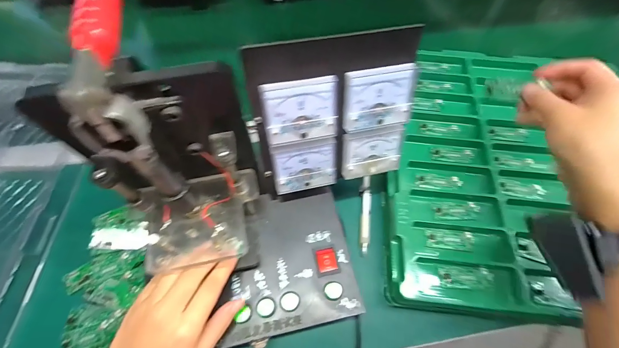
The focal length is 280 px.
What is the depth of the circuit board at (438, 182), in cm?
36.5
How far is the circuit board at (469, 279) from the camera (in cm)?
31.1
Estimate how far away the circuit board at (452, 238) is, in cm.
33.0
